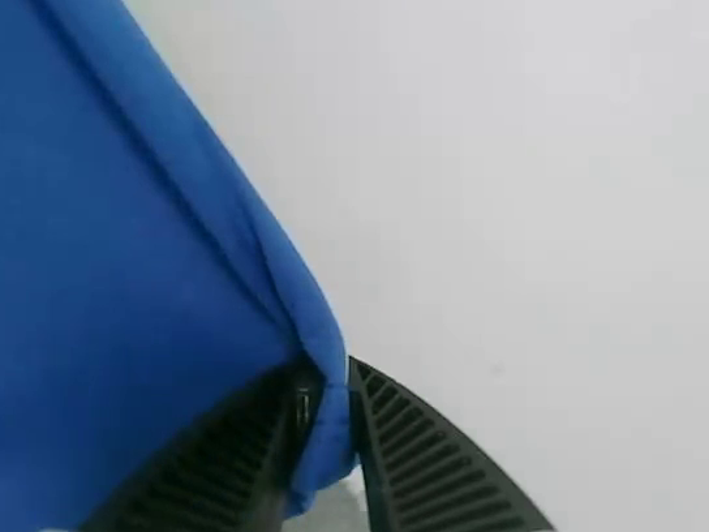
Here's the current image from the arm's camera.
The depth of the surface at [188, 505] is 0.085 m.
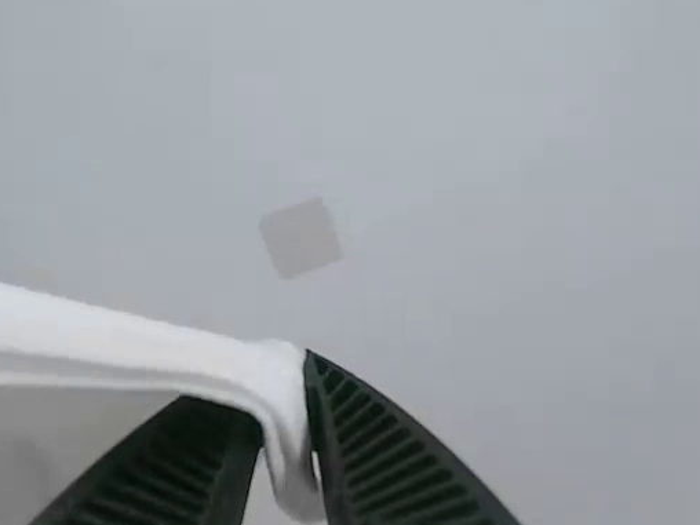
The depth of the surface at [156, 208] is 0.514 m.
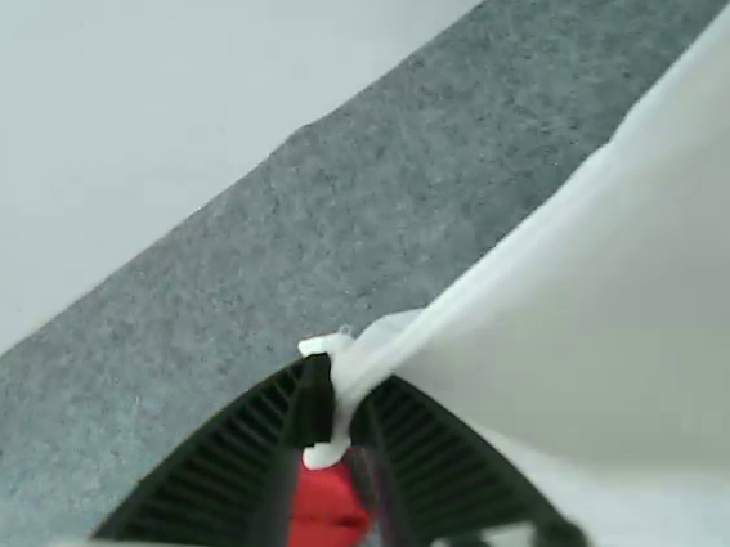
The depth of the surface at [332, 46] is 0.333 m.
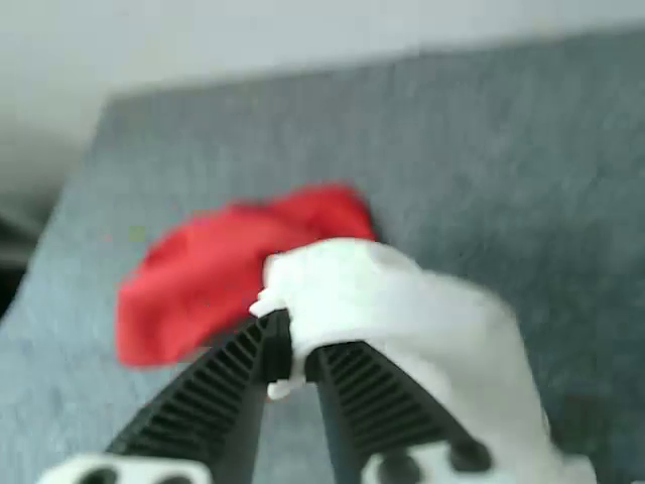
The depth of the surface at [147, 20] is 0.455 m.
